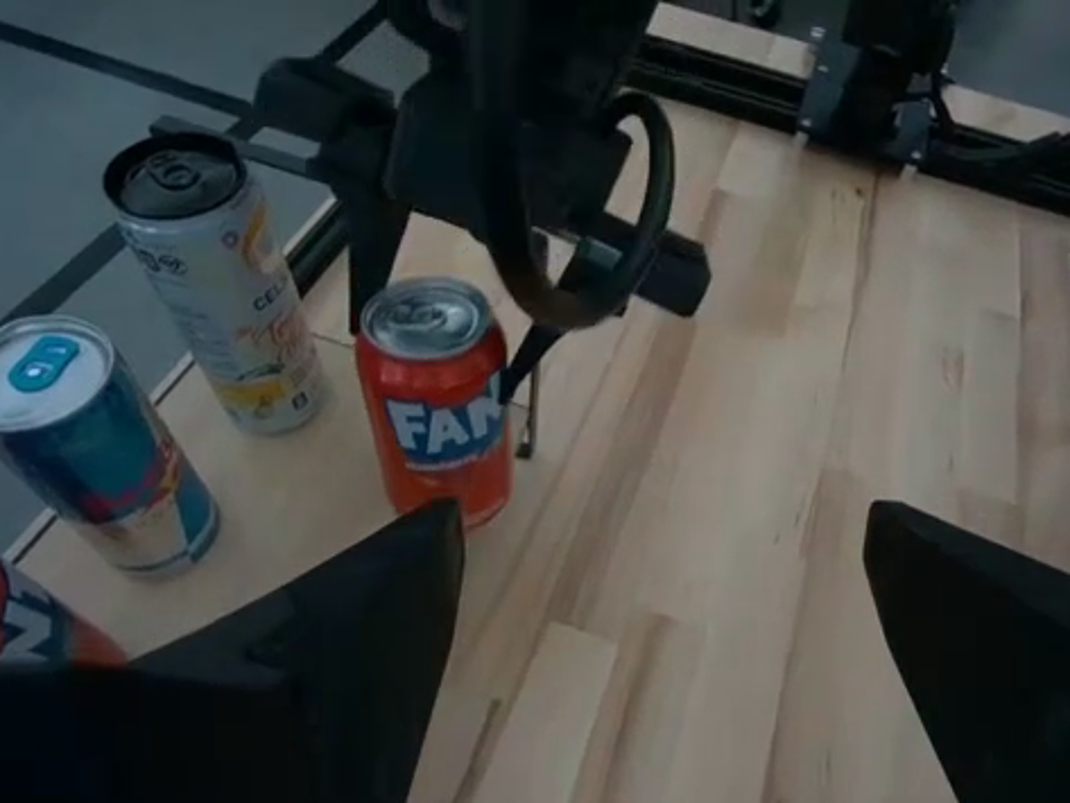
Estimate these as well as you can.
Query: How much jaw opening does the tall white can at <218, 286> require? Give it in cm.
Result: 5.4 centimetres.
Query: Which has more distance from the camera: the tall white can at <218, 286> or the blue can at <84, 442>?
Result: The tall white can.
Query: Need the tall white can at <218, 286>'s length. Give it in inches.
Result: 6.1 inches.
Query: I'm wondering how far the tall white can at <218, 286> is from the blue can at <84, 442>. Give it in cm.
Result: 8.4 centimetres.
